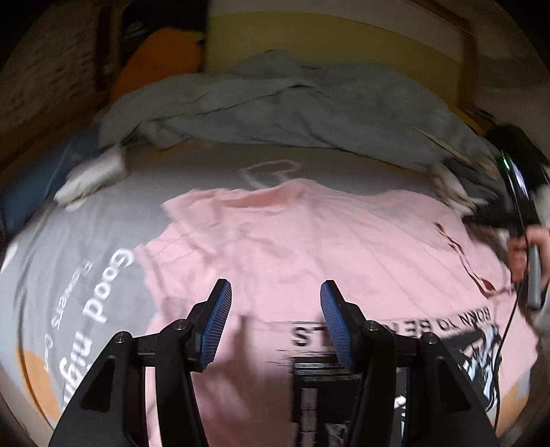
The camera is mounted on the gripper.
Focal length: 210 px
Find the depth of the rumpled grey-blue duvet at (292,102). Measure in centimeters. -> The rumpled grey-blue duvet at (292,102) sits about 48.9 cm away.
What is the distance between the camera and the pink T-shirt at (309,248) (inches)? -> 8.8 in or so.
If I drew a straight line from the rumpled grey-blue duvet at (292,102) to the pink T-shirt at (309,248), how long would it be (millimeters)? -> Around 445 mm, point to point.
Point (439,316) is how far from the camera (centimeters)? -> Its depth is about 14.8 cm.
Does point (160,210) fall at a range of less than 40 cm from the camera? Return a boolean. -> True
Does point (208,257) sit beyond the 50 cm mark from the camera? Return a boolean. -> False
